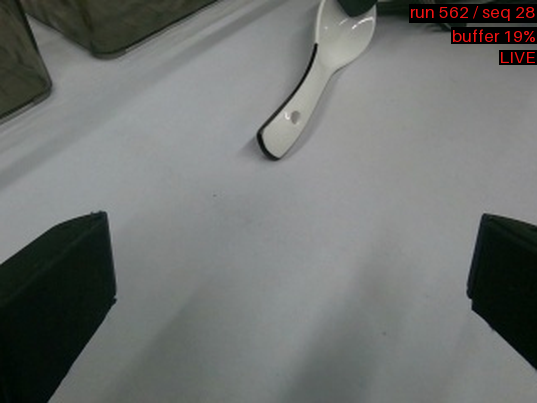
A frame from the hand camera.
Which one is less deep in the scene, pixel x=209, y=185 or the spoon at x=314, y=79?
pixel x=209, y=185
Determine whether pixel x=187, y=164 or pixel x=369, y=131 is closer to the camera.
pixel x=187, y=164
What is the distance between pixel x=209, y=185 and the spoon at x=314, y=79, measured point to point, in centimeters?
approximately 8.5 centimeters
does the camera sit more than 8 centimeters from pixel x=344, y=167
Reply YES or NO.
YES
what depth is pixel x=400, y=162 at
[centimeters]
approximately 17.4 centimeters
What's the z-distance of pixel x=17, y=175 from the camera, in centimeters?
approximately 14.3 centimeters
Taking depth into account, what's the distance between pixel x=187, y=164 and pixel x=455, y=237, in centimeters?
approximately 11.8 centimeters
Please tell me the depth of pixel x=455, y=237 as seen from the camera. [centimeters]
approximately 15.3 centimeters
